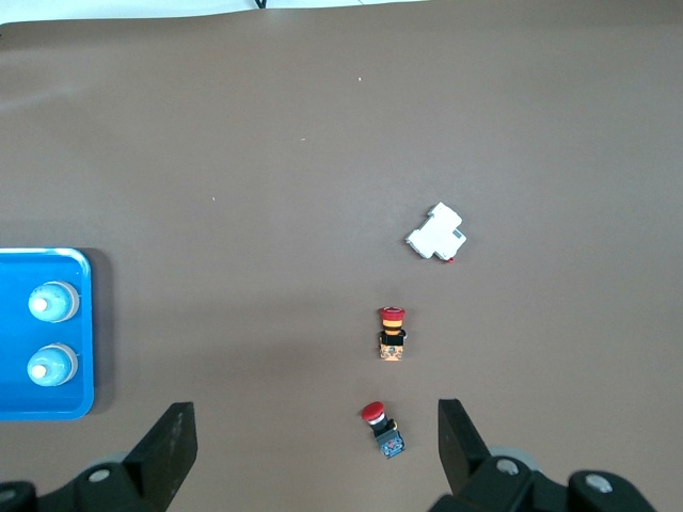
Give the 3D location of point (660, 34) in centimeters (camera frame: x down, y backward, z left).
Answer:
(-34.3, -63.1, -48.6)

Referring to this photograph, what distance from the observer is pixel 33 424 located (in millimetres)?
656

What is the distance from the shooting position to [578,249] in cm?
64.2

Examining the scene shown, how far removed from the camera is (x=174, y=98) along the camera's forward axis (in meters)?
0.64

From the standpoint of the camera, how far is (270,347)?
2.134 feet

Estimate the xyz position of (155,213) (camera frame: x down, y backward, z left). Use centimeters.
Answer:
(-6.9, -64.4, 29.6)

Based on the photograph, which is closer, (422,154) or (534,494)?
(534,494)

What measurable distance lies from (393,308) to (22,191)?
1.996 feet

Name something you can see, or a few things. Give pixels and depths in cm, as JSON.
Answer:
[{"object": "white plastic block", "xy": [438, 232], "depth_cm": 61.0}]

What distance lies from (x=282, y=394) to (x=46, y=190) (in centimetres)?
49.1

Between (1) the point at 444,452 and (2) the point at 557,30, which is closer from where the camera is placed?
(1) the point at 444,452

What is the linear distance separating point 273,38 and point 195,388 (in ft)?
1.84

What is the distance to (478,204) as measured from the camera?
0.64m

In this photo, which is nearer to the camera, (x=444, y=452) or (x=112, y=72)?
(x=444, y=452)

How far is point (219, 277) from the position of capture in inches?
25.49

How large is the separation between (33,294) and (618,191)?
0.90m

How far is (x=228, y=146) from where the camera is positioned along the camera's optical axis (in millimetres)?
641

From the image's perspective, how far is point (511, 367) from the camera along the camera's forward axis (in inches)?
25.53
